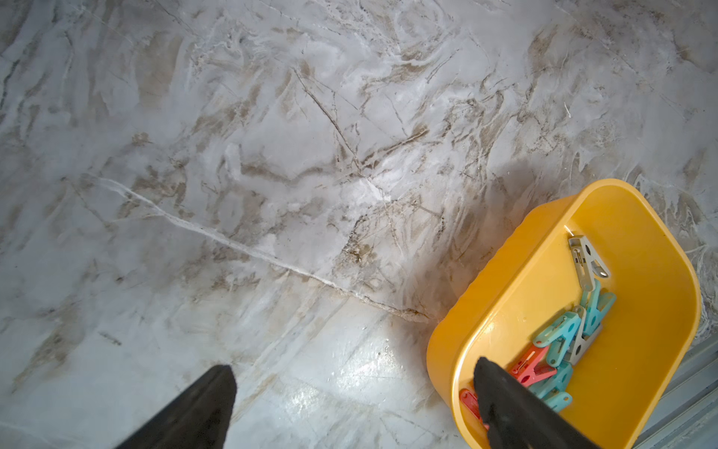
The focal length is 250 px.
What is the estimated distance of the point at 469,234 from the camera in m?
0.254

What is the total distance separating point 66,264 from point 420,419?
1.017 ft

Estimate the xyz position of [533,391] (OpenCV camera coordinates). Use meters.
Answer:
(0.171, 0.154, 0.246)

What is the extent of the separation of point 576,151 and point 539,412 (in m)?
0.324

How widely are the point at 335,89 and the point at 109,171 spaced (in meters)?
0.192

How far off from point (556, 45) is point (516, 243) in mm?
228

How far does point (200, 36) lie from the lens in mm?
214

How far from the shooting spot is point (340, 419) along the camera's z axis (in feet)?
0.702

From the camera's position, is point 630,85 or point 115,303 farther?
point 630,85

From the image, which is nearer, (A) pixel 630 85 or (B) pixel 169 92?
(B) pixel 169 92

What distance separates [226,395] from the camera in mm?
88

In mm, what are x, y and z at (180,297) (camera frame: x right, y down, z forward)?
(-141, 54, 196)

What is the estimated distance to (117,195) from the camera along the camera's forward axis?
0.192m

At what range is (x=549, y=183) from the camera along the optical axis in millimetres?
279

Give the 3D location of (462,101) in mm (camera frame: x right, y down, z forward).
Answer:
(106, -117, 263)

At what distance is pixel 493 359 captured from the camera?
0.247 meters

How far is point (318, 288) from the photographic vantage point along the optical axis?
218 mm

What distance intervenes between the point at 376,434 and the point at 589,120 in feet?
1.275

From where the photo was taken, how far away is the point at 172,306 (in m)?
0.194

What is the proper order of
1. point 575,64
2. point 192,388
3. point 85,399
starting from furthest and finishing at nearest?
point 575,64 > point 85,399 > point 192,388

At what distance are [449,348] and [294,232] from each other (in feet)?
0.500

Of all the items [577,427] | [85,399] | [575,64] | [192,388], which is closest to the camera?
[192,388]
